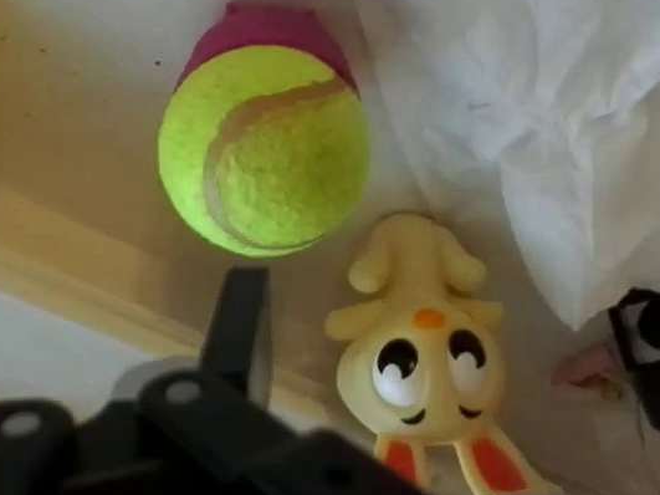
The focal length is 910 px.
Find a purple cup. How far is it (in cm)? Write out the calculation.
Pixel: (267, 25)
Endpoints: (196, 44), (338, 42)
Span in pixels = sqrt((338 - 196)**2 + (44 - 42)**2) = 142 px
Actual span ~ 4.4 cm
Depth = focal length * actual span / span in pixels = 910 * 4.4 / 142 = 28.2 cm
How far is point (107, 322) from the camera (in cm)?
30.5
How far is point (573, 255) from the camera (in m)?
0.308
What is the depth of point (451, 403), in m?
0.301
